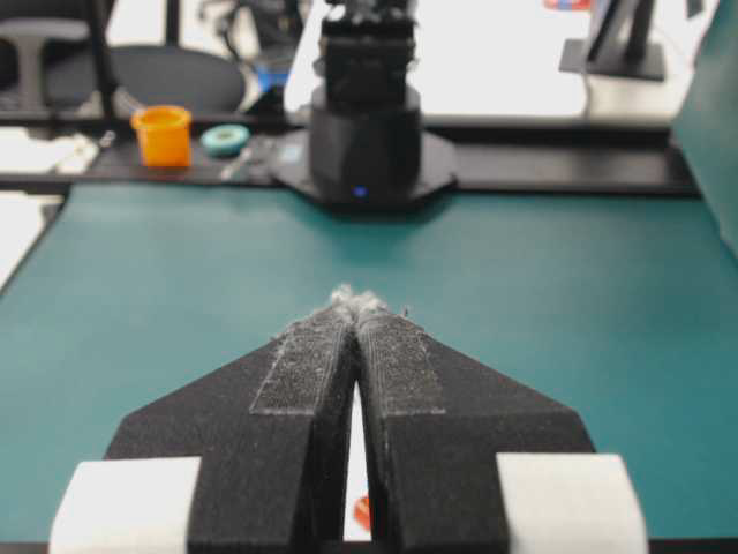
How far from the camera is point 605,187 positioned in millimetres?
860

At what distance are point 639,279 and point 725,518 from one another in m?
0.283

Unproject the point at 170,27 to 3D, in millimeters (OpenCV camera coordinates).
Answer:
(-581, -776, 2235)

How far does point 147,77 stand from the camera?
1.848 m

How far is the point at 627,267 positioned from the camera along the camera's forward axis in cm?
72.9

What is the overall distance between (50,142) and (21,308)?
368mm

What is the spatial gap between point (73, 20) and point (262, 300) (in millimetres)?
1422

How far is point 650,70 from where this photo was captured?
4.234 feet

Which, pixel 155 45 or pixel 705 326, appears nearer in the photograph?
pixel 705 326

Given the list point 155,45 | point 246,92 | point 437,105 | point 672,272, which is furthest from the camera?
point 155,45

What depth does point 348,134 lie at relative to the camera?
77.2 cm

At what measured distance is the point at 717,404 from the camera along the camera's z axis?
1.859 feet

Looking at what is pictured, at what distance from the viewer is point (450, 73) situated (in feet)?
4.074

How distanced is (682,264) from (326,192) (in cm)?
36.4

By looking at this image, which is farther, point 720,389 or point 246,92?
point 246,92

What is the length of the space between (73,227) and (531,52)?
3.018 ft

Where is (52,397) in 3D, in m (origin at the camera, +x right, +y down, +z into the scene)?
(-0.230, 0.081, 0.552)

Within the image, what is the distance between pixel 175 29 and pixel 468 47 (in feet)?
3.959

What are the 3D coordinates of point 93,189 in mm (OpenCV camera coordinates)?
(-299, -107, 827)

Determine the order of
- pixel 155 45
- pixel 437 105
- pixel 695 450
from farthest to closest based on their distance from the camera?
pixel 155 45, pixel 437 105, pixel 695 450

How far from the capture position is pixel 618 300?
680 millimetres

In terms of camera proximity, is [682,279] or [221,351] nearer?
[221,351]

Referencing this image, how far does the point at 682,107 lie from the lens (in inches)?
36.45
